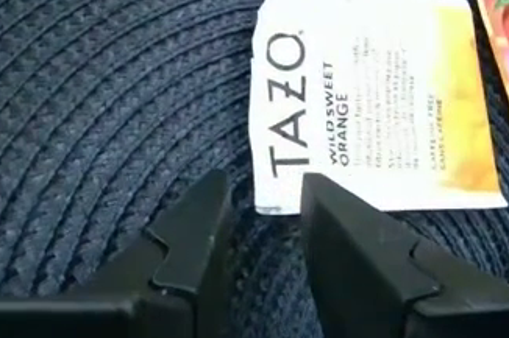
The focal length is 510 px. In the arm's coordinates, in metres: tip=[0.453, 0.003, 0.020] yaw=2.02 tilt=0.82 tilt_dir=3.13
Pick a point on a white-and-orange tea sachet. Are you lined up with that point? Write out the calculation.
White-and-orange tea sachet: at (375, 106)
Where the gripper would land if lowered straight down: (268, 201)
Error right in the picture ≈ 0.029 m
Error up in the picture ≈ 0.026 m
Picture right, in the arm's axes = (cos(yaw), sin(yaw)) = (cos(2.02), sin(2.02)) = (-0.434, 0.901)
Picture up, in the arm's axes = (-sin(yaw), cos(yaw)) = (-0.901, -0.434)
Move = error right × picture right + error up × picture up = 0.029 × (-0.434, 0.901) + 0.026 × (-0.901, -0.434) = (-0.036, 0.015) m
Goal = tip + move = (0.453, 0.003) + (-0.036, 0.015) = (0.417, 0.018) m
Length of the move = √((-0.036)² + 0.015²) = 0.039 m
Lined up (within 0.02 m)? 0.039 ≥ 0.02, so no
